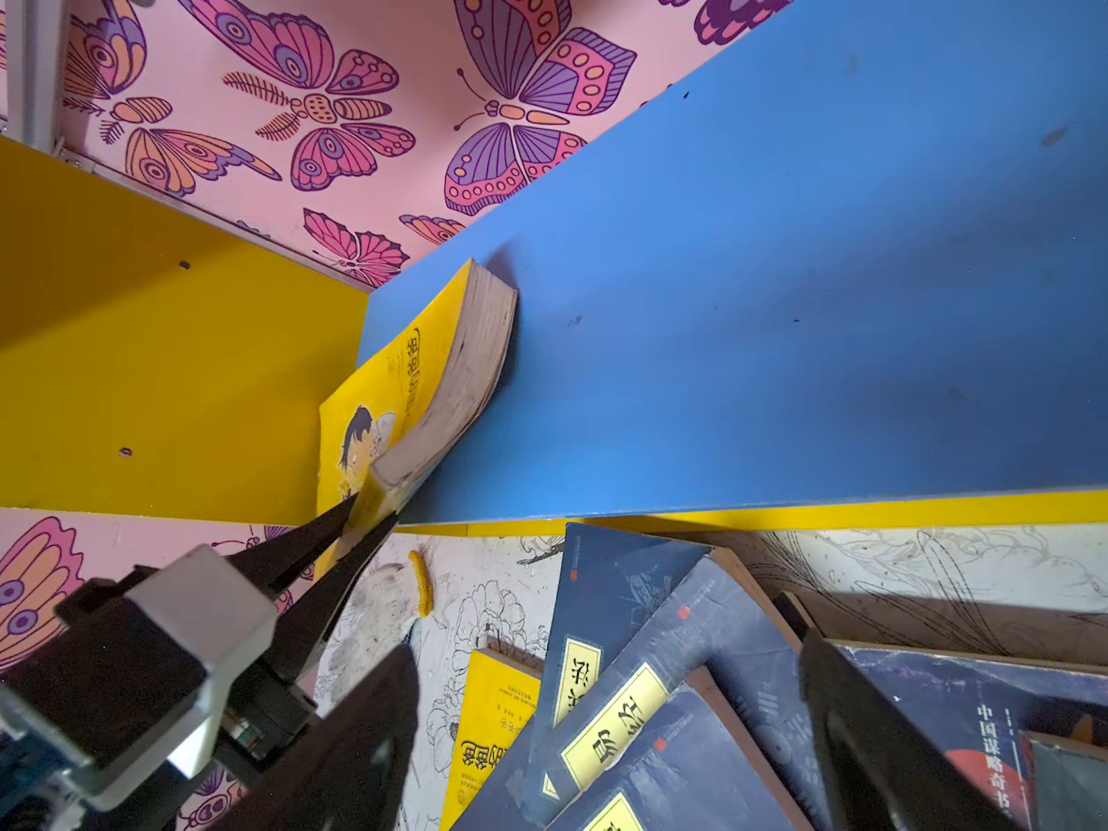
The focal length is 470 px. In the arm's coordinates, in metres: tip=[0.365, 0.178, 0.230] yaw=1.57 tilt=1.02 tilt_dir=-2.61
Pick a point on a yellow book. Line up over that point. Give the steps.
Yellow book: at (498, 682)
Going straight down, the gripper lands at: (874, 628)
Error right in the picture ≈ -0.293 m
Error up in the picture ≈ -0.049 m
Picture right, in the arm's axes = (cos(yaw), sin(yaw)) = (cos(1.57), sin(1.57)) = (0.001, 1.000)
Picture up, in the arm's axes = (-sin(yaw), cos(yaw)) = (-1.000, 0.001)
Move = error right × picture right + error up × picture up = -0.293 × (0.001, 1.000) + (-0.049) × (-1.000, 0.001) = (0.049, -0.293) m
New position = tip + move = (0.365, 0.178) + (0.049, -0.293) = (0.414, -0.115) m
Distance to move = √(0.049² + (-0.293)²) = 0.297 m
Lined up already (within 0.02 m)? 0.297 ≥ 0.02, so no
